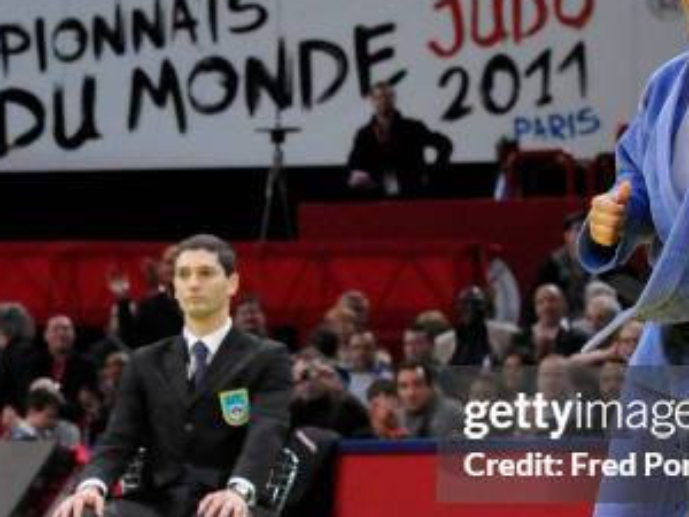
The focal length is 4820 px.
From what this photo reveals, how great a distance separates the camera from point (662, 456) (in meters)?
10.3

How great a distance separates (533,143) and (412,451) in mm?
12025

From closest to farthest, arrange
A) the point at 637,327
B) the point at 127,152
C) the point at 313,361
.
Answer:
the point at 637,327
the point at 313,361
the point at 127,152

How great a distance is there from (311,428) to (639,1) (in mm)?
11517

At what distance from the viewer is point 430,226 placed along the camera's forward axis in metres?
35.6

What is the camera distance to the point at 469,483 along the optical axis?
34.8ft

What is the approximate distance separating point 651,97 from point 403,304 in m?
23.5

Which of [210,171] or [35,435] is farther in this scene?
[210,171]

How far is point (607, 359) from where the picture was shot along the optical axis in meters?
19.5

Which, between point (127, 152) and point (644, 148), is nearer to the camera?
point (644, 148)

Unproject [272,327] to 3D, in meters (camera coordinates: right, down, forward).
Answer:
(-0.52, 0.50, 34.69)

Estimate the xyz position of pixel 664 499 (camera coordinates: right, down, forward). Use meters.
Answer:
(0.69, 0.52, 10.31)

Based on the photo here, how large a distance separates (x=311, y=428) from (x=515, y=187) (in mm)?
9363

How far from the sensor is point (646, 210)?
34.6ft

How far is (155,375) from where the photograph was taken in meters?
16.8

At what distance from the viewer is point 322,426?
2744 cm

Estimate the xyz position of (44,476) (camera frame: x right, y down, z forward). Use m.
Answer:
(-1.69, 1.23, 27.09)

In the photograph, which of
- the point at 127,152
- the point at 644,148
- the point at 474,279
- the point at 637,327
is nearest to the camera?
the point at 644,148

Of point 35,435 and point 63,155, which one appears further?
point 63,155

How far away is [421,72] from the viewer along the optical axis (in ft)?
128

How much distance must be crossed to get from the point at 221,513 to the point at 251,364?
1.04 metres

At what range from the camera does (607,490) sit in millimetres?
10425

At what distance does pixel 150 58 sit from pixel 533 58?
3.51m
